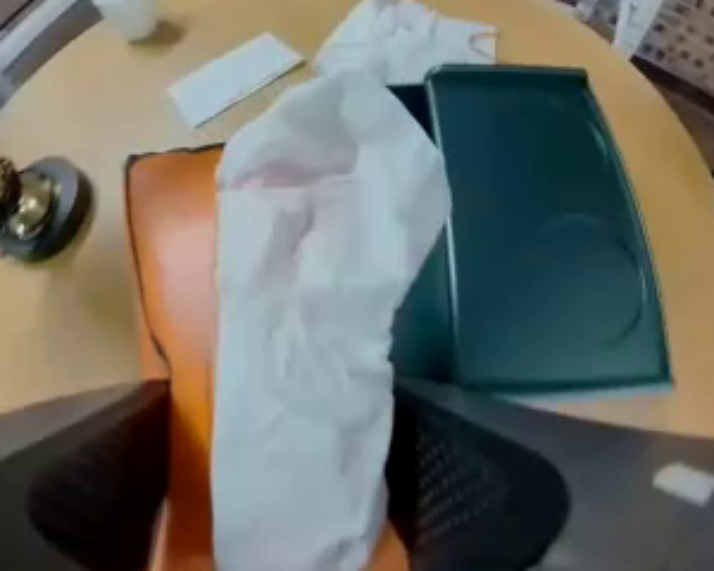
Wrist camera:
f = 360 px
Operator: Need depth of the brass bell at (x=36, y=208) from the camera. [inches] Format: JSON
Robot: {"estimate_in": 9.3}
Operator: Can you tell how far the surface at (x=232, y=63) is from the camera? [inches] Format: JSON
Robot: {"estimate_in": 13.2}
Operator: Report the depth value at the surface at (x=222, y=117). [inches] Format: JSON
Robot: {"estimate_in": 12.4}
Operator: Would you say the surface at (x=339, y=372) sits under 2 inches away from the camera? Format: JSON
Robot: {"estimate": false}
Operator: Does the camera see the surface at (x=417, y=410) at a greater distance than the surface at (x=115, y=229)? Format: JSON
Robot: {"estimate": false}
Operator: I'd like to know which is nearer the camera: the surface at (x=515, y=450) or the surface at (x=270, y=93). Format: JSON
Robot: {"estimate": "surface at (x=515, y=450)"}
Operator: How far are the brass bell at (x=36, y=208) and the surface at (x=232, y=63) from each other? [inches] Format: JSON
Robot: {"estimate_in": 10.4}
